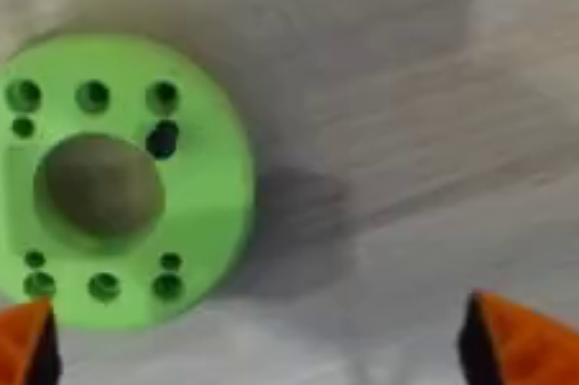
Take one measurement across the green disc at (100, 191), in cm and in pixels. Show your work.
Actual size ≈ 8.6 cm
Edge pixels: (100, 36), (100, 327)
Size in the image = 327 − 36 = 291 px
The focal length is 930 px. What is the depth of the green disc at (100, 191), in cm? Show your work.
Depth = focal length × actual size ÷ size in the image = 930 × 8.6 ÷ 291 = 27.5 cm
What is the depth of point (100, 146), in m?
0.278
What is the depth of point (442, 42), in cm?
26.6
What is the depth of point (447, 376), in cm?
30.8
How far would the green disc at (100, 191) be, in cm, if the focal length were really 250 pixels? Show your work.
Depth = focal length × actual size ÷ size in the image = 250 × 8.6 ÷ 291 = 7.4 cm
